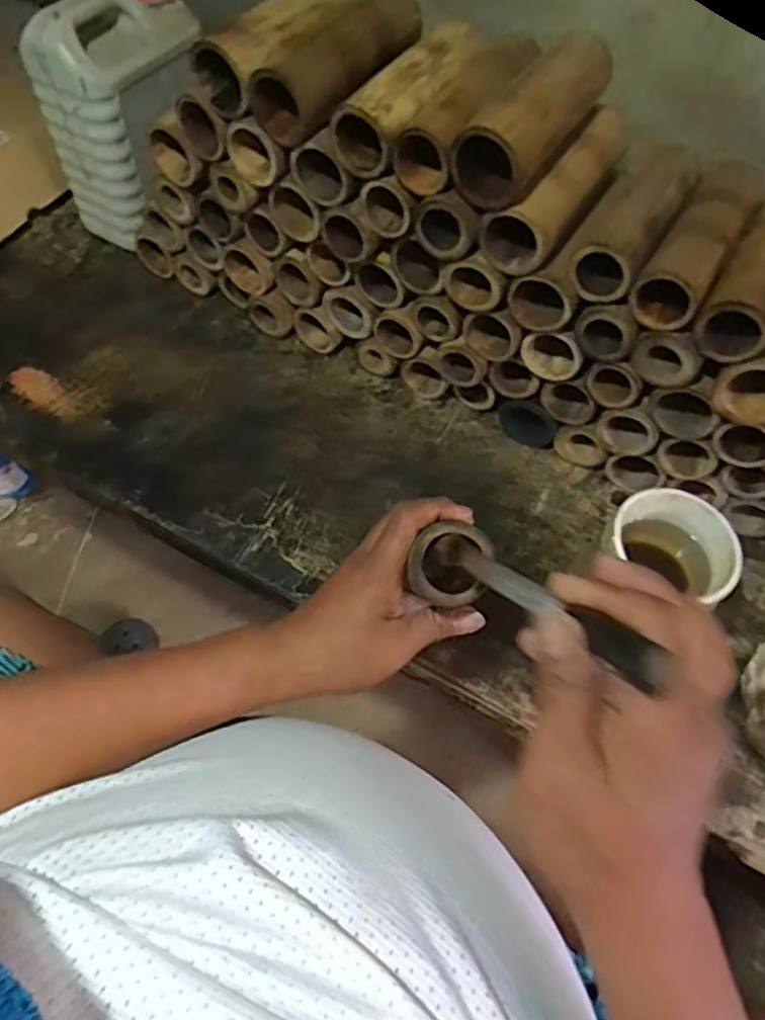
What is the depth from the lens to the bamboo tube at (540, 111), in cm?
50.7
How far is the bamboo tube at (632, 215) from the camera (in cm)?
54.6
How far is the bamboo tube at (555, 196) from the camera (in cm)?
55.1
